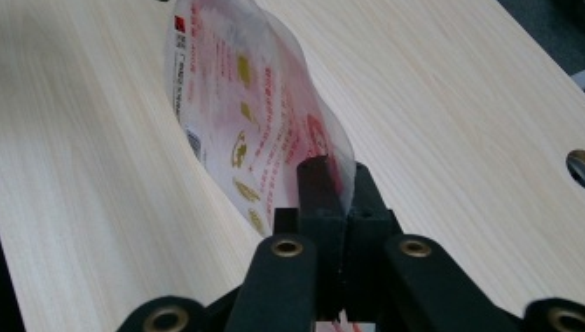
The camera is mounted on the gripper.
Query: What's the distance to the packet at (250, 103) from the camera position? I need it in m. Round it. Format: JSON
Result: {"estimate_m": 0.15}
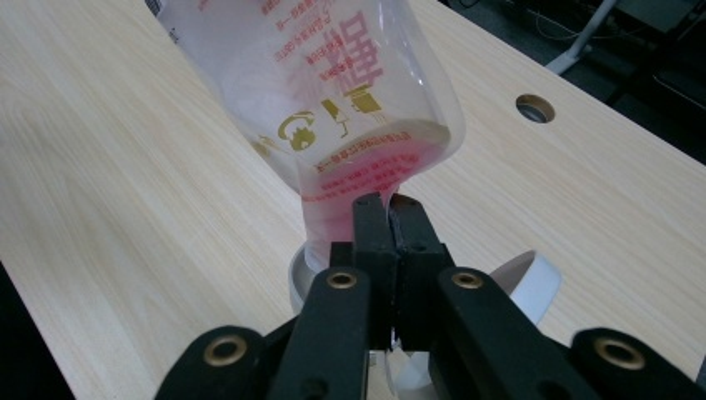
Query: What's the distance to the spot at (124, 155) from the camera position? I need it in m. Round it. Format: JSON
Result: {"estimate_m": 0.34}
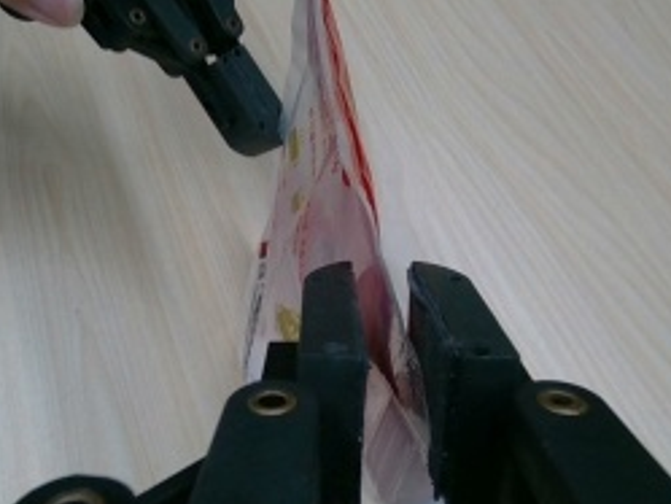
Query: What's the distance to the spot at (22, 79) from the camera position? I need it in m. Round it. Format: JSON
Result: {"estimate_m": 0.36}
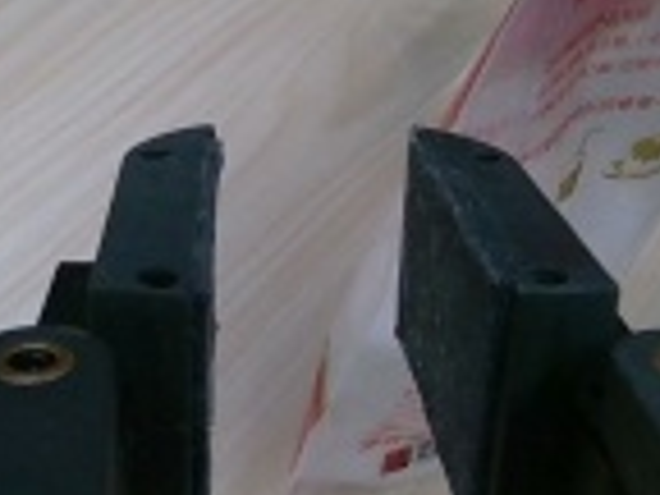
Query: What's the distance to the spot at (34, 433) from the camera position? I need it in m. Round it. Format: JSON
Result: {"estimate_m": 0.07}
